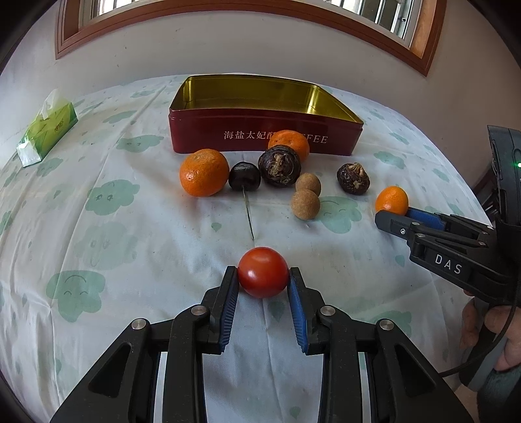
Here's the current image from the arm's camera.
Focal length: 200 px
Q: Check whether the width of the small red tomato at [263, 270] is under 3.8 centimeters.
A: yes
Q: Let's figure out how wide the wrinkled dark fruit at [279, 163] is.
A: approx. 3.6 centimeters
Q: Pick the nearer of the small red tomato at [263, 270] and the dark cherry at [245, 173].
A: the small red tomato
